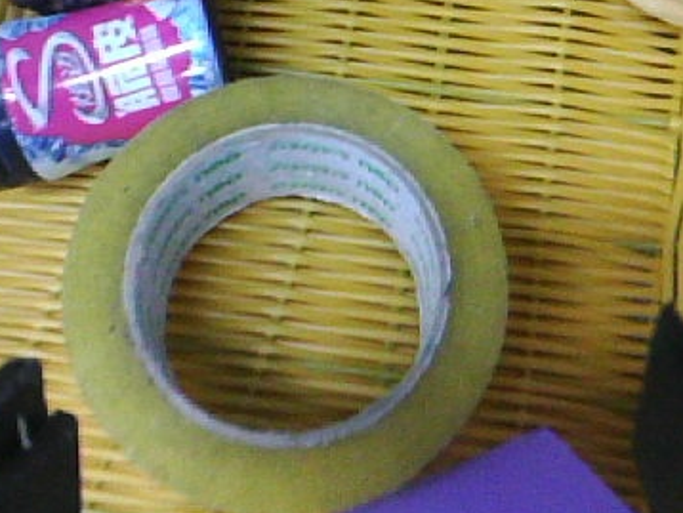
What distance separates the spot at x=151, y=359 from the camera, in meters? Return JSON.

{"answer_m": 0.232}

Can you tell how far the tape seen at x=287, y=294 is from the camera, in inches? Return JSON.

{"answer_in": 11.3}

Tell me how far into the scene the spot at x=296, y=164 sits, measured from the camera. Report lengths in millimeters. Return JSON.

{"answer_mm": 265}

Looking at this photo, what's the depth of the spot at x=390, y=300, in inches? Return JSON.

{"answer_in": 11.1}

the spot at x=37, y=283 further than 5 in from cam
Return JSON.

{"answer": true}

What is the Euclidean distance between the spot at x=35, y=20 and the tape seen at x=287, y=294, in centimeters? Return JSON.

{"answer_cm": 11.0}

